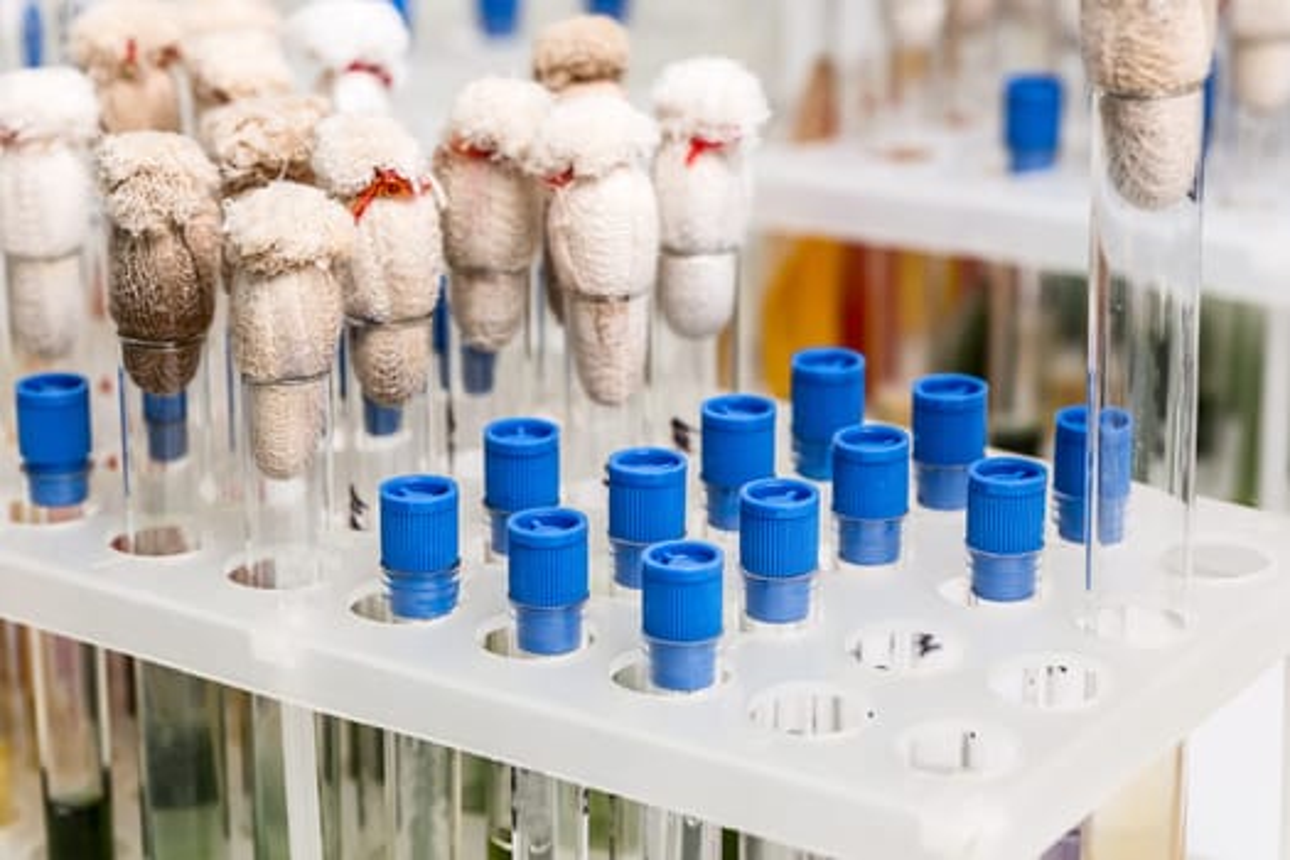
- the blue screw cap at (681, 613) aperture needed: 12 millimetres.
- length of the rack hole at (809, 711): 19 millimetres.
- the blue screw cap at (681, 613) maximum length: 22 millimetres.
